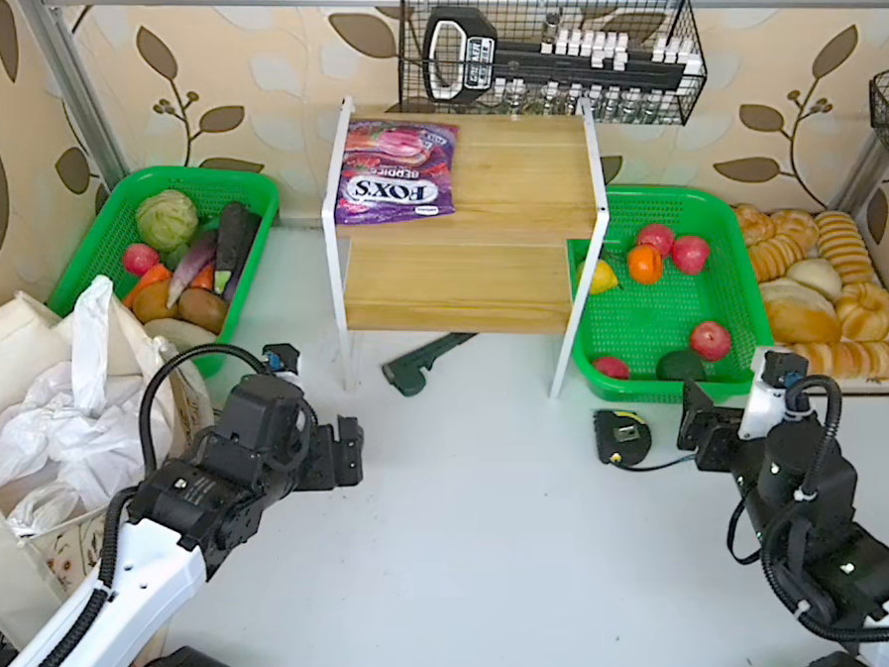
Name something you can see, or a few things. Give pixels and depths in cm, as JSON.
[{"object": "green cabbage", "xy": [166, 219], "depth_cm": 112.5}, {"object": "purple Fox's candy bag", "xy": [381, 177], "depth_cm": 78.0}, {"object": "white wooden two-tier shelf", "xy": [430, 223], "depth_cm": 76.4}]
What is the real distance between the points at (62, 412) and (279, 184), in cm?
56.4
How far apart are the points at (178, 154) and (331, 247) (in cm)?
51.5
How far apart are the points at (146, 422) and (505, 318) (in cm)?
43.0
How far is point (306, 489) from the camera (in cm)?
72.0
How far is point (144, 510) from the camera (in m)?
0.540
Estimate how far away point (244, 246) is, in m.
1.112
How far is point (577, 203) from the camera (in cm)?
79.4
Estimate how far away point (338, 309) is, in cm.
86.6
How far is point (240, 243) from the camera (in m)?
1.118
